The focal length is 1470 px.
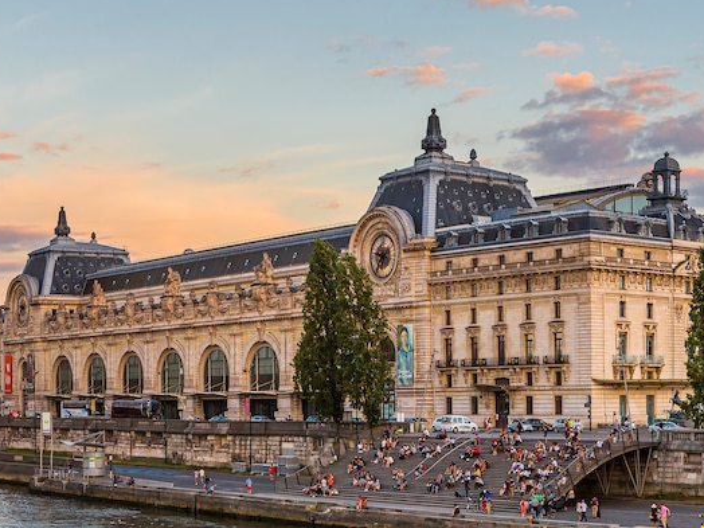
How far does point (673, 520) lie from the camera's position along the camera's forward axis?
73075mm

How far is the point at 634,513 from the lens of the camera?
3045 inches

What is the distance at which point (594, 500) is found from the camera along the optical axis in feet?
246

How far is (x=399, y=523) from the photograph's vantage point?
76.6m

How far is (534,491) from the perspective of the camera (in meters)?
79.1

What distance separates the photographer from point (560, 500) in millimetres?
77903

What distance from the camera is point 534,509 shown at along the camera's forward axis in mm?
73458

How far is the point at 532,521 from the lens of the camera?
71.0 metres

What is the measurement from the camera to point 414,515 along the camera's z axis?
250 feet
